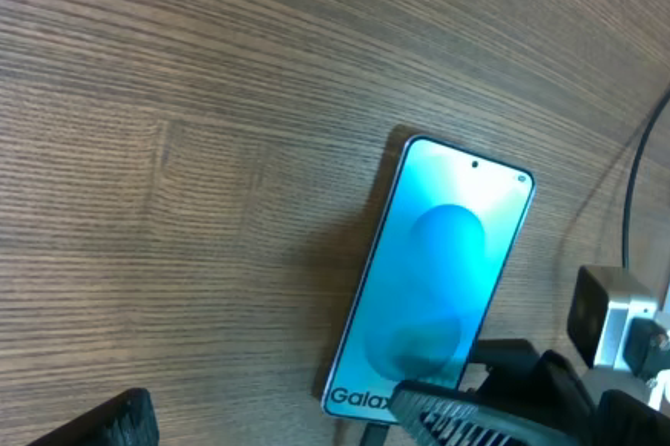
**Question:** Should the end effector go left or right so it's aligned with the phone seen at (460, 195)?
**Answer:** right

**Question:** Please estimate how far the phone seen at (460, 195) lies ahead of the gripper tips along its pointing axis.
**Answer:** 15.0 cm

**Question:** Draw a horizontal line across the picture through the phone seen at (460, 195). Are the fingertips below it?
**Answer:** yes

